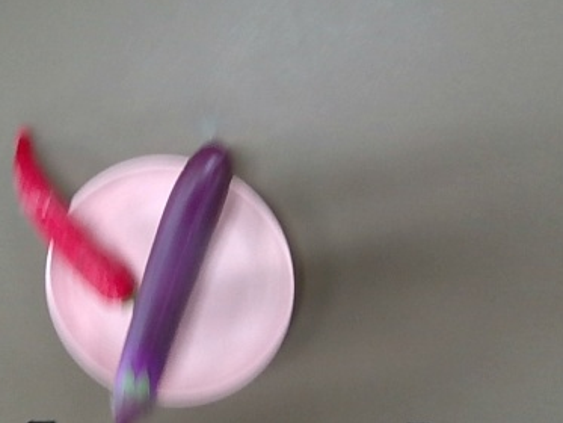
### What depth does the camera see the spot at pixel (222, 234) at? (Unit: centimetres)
47.9 centimetres

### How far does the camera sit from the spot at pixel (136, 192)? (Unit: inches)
18.7 inches

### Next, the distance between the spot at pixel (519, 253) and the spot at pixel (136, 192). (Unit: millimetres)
317 millimetres

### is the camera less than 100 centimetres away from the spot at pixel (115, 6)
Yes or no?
Yes

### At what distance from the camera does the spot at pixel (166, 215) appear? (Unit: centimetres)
42.9 centimetres

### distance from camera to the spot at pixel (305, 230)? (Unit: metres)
0.483 metres

